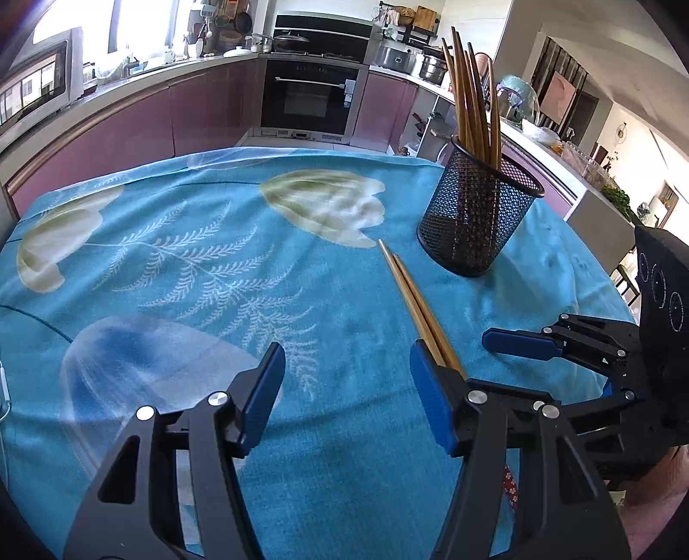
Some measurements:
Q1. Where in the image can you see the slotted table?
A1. Not found.

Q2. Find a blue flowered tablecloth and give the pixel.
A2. [193, 267]

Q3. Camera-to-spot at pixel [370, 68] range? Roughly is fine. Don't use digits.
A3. One thousand six hundred forty-five millimetres.

